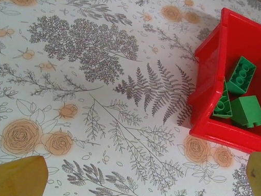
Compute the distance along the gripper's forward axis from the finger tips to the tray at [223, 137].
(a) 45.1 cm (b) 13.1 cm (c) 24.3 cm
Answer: b
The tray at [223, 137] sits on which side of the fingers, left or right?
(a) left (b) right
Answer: b
